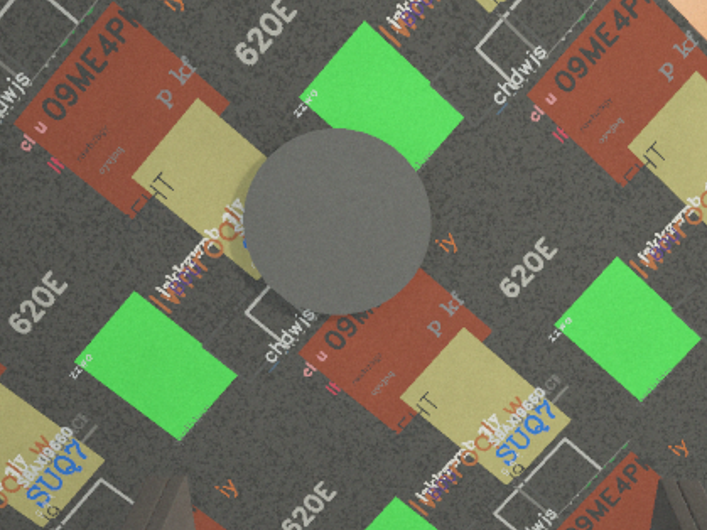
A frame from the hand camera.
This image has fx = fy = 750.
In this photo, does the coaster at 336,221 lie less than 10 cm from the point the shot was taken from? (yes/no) No
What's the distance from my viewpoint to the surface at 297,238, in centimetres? About 36 cm
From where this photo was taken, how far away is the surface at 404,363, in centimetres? About 37 cm
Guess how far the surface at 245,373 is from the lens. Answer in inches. About 15 in
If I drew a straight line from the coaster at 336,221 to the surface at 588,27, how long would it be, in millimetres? About 149 mm
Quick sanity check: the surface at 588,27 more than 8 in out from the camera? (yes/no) Yes
